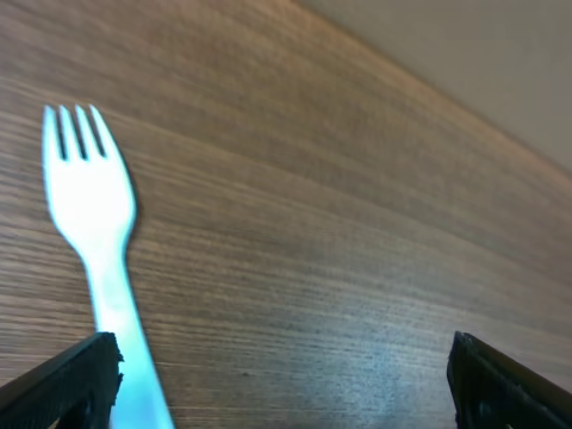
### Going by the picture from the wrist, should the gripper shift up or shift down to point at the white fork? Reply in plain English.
Up, in the camera frame.

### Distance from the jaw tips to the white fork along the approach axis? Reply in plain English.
Estimated 6.1 cm.

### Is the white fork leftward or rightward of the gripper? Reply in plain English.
Left, as far as I can tell.

